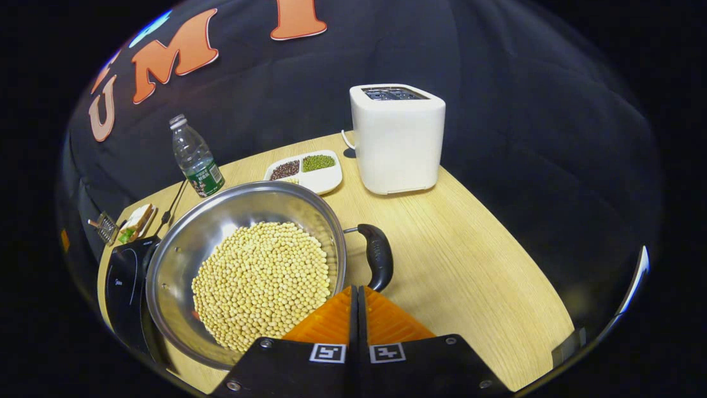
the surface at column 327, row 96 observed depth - 21in
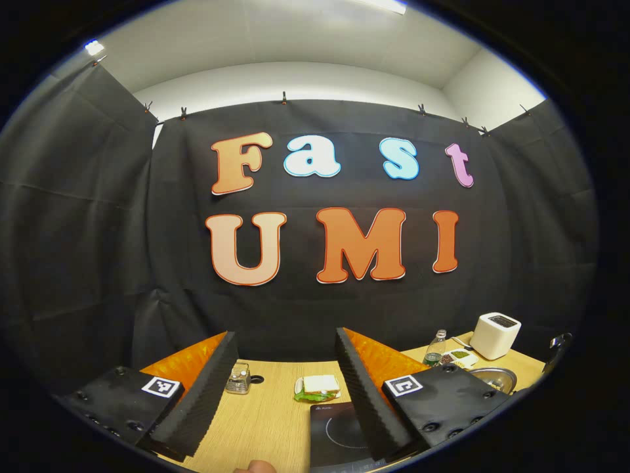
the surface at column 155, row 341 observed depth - 22in
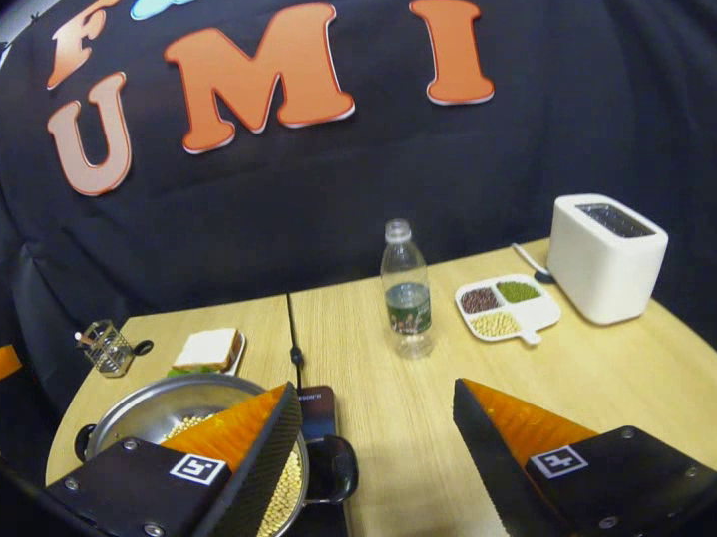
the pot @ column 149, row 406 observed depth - 12in
